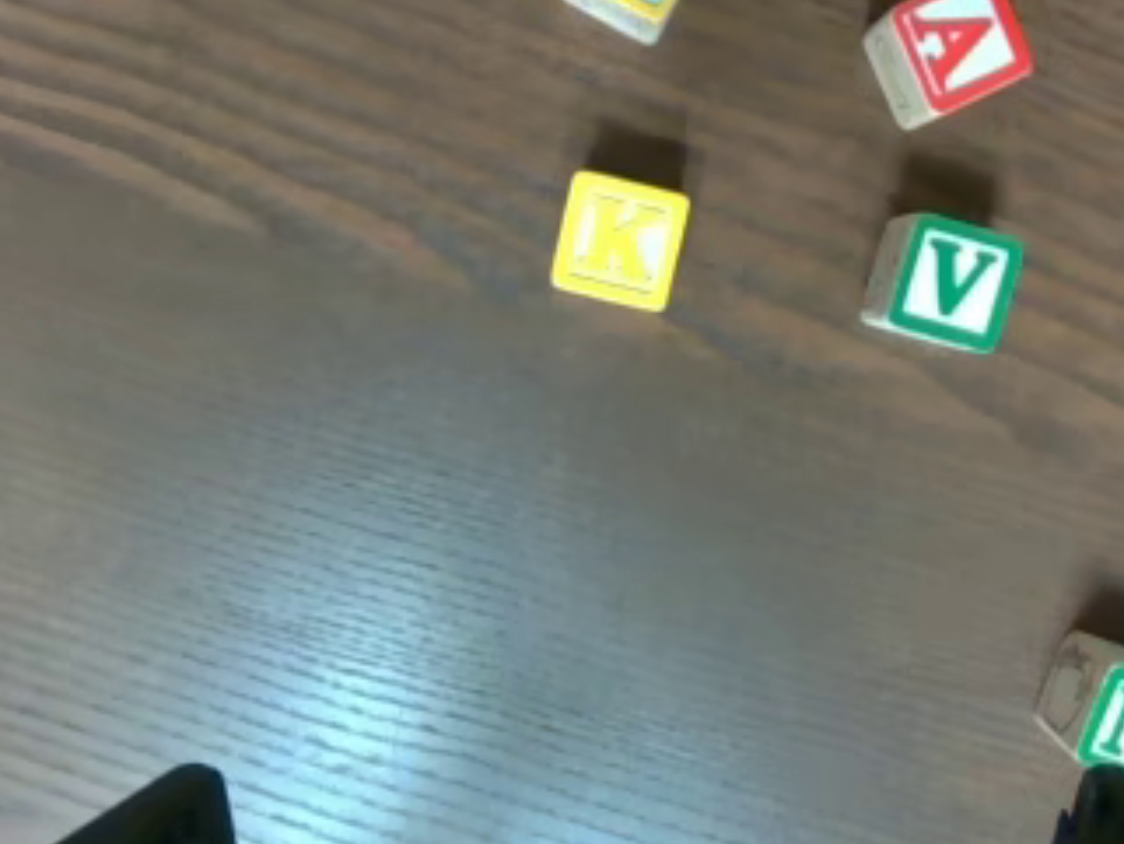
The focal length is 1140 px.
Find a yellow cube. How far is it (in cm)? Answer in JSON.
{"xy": [625, 218], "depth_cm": 28.7}
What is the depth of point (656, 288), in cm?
29.0
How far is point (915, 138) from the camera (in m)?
0.318
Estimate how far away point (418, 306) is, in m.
0.317
